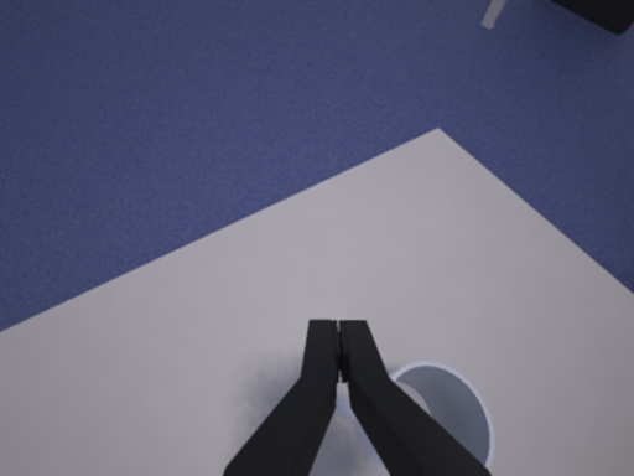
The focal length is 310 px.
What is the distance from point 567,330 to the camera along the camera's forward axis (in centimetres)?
33.3

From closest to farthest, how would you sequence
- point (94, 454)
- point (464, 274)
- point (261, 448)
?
point (261, 448)
point (94, 454)
point (464, 274)

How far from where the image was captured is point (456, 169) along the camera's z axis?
1.461ft

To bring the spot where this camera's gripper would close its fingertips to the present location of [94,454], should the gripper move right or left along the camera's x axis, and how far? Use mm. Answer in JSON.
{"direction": "left", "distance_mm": 190}

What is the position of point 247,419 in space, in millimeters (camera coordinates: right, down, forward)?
(-62, 160, 272)

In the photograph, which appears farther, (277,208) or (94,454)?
(277,208)

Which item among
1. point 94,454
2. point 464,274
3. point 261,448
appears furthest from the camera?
point 464,274

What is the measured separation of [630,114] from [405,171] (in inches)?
79.85

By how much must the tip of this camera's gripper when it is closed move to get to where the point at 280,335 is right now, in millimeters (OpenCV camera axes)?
(-45, 61, 191)

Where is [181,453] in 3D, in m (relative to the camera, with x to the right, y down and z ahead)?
(-0.113, 0.179, 0.257)

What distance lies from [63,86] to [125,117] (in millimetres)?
389

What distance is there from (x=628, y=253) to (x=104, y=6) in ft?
9.55

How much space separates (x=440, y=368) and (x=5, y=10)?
2.76 metres

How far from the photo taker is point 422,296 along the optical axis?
1.122 feet

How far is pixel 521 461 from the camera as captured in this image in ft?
0.89

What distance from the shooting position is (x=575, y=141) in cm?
149.4

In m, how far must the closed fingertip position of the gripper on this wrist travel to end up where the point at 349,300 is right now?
0.22

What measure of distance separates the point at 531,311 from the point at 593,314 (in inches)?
2.82

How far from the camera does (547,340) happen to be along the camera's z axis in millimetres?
326

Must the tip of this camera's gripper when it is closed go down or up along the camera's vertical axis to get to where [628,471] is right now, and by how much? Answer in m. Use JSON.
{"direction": "down", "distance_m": 0.168}

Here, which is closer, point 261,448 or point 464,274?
point 261,448

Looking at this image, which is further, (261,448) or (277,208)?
(277,208)

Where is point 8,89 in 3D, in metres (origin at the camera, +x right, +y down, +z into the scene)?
(-1.412, -0.676, 1.414)

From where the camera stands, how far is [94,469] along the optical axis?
24.8 centimetres

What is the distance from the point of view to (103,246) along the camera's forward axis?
3.450 ft

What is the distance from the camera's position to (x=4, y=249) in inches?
40.20

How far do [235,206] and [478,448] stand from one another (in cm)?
108.3
